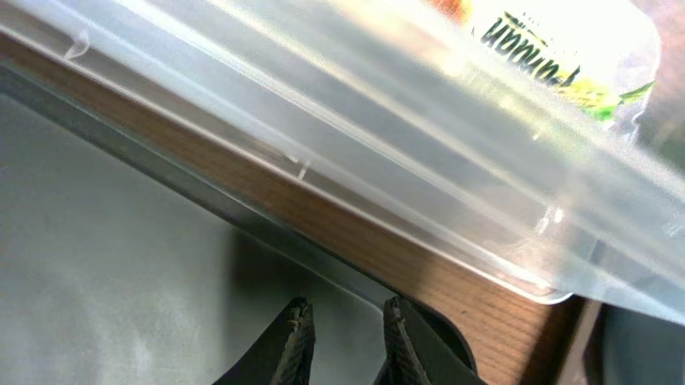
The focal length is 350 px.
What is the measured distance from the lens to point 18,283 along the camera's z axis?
0.357 feet

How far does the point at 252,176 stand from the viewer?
12.7 centimetres

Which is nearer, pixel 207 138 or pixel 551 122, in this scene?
pixel 207 138

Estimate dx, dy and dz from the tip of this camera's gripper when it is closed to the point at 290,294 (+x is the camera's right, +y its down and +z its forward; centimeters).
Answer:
(-1.9, 0.3, 3.2)

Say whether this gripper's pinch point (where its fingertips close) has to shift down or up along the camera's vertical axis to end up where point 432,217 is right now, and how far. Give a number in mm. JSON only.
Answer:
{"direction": "up", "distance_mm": 24}

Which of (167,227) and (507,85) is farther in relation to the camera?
(507,85)

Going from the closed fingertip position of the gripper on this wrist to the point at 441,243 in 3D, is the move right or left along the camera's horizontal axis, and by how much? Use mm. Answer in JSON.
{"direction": "right", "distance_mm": 40}

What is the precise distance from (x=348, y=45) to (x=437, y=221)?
0.255 ft

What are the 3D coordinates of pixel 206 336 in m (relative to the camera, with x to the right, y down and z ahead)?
(-0.048, 0.050, 0.120)

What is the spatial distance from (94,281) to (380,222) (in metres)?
0.101

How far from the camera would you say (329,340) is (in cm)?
13.0

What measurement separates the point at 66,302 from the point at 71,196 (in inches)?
1.35

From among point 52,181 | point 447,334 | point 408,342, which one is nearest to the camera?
point 408,342

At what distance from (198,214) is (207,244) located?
11mm

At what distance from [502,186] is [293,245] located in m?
0.091

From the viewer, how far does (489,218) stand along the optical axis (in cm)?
14.5

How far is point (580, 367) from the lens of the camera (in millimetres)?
150

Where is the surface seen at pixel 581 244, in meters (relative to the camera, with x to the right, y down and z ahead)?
(0.104, 0.023, 0.152)

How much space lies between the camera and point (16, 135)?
0.363 feet

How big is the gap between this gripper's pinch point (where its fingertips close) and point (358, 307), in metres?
0.039

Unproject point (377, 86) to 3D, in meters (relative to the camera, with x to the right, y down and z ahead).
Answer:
(0.013, -0.042, 0.136)

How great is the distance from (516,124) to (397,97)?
0.055 m

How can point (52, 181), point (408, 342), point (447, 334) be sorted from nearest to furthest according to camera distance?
point (408, 342) → point (52, 181) → point (447, 334)

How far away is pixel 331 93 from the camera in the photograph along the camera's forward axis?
0.133 metres

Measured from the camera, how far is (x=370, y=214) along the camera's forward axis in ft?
0.443

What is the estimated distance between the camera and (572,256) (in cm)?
15.0

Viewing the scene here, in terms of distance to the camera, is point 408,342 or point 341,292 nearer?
point 408,342
